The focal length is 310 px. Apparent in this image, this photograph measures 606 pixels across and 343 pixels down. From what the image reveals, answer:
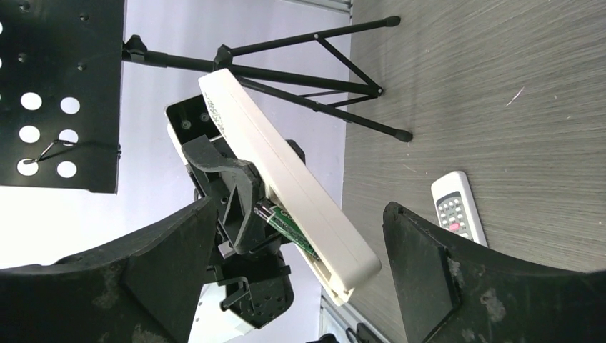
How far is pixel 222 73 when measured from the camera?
186 millimetres

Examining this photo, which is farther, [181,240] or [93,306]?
[181,240]

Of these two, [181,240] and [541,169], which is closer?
[181,240]

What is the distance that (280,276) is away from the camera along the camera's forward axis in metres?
0.317

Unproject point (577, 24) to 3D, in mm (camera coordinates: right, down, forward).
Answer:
(248, -135, 279)

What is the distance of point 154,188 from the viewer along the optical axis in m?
0.693

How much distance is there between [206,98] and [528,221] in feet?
1.073

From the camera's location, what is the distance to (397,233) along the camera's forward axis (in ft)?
0.417

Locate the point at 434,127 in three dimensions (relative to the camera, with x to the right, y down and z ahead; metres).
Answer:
(0.188, -0.066, 0.449)

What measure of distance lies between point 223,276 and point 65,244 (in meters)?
0.540

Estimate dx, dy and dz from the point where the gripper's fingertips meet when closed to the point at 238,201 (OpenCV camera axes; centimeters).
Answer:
(-4.1, 0.2, 5.3)

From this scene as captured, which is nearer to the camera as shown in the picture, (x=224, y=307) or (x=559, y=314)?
(x=559, y=314)

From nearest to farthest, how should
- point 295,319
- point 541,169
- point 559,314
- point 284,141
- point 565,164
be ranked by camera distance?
point 559,314
point 284,141
point 565,164
point 541,169
point 295,319

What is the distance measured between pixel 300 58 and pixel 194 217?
0.715m

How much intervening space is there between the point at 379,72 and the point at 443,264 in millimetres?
570

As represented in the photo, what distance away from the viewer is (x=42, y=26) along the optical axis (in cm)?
39.1

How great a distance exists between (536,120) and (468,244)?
11.63 inches

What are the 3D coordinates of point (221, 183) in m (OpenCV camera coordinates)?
(-0.063, 0.008, 0.234)

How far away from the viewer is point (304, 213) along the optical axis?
0.133m

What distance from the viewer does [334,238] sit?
126 millimetres

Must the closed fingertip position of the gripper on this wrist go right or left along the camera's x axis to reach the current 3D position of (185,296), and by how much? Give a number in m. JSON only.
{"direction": "left", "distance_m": 0.041}

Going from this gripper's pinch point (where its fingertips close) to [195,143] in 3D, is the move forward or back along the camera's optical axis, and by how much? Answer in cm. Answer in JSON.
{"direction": "forward", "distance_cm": 9.9}

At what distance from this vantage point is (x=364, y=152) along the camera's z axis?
2.106 ft

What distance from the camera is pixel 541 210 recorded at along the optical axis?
0.985 feet

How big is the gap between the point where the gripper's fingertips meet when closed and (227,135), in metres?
0.069

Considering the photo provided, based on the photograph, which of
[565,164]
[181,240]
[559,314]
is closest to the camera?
[559,314]

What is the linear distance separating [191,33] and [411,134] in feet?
1.779
